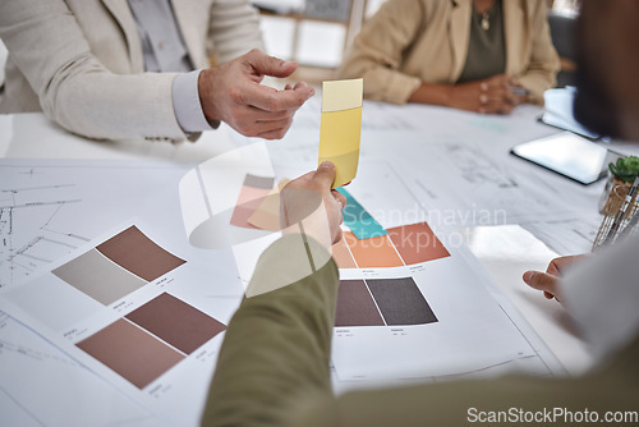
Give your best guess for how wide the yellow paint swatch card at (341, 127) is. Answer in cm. 5.3
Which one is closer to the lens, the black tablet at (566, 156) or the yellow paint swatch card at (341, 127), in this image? yellow paint swatch card
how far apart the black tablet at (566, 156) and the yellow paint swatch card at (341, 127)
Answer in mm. 566
